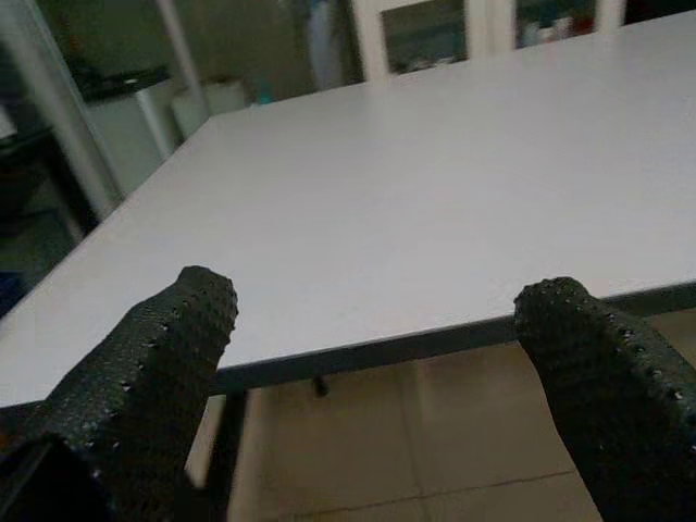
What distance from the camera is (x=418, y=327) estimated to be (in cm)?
24.8

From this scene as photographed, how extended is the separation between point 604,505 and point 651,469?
0.01 metres

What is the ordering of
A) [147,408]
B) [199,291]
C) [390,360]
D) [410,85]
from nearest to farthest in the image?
[147,408] < [199,291] < [390,360] < [410,85]

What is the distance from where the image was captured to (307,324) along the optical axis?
0.889 ft

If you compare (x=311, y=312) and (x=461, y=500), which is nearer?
(x=311, y=312)

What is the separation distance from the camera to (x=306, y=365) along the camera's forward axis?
0.831 ft

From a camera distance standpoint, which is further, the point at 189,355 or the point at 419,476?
the point at 419,476

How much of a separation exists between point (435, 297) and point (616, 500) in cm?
20.0

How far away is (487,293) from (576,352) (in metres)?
0.18

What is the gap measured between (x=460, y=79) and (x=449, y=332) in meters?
0.59

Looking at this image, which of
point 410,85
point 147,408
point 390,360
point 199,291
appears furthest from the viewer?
point 410,85

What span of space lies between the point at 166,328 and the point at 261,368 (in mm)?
188

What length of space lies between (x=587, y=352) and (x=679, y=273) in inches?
8.49

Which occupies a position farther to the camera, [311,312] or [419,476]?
[419,476]

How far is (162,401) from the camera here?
66 mm

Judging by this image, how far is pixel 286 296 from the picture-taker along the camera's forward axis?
0.987 feet

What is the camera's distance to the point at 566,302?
0.08 meters

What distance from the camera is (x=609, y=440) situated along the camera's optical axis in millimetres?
72

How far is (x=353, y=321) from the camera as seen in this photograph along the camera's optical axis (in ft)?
0.87

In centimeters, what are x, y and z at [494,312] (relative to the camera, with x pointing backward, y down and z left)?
(-24.6, 3.1, -8.3)

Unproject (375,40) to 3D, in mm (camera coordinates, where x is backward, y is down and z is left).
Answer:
(-1244, -619, -81)

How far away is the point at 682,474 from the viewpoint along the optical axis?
58mm

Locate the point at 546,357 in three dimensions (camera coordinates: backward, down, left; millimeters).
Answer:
(-93, 21, -42)
